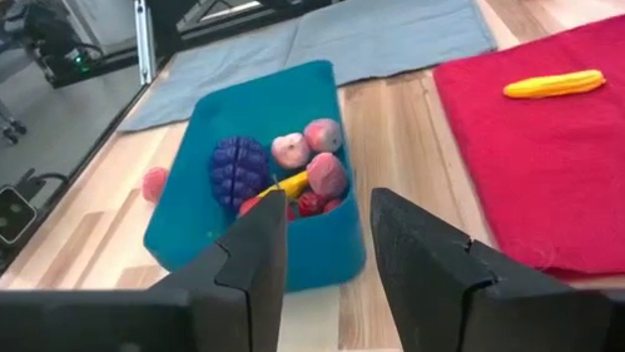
Prompt: Estimate how far from the lens the produce @ x=578, y=82 is.
Response: 300 mm.

Prompt: How far should you strafe to line up with the produce @ x=578, y=82?
Response: Right: 202 mm.

